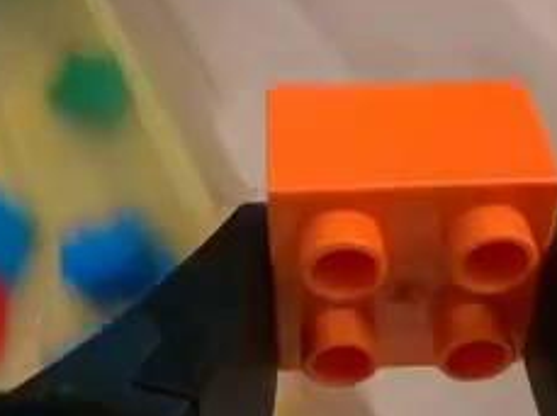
On a slide of this picture viewed from its printed side, which way from the small green block at (86, 91) is the stray orange block at (417, 183), right or left? Answer in JSON. Answer: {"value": "right"}
If this photo were mirrored top-to-bottom, would the stray orange block at (417, 183) appear on the left or right of the small green block at (86, 91)? Answer in JSON. Answer: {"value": "right"}
If the camera faces along -z, as in OpenGL, which would have the smaller z coordinate, the small green block at (86, 91) or the stray orange block at (417, 183)? Answer in JSON. Answer: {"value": "the small green block"}
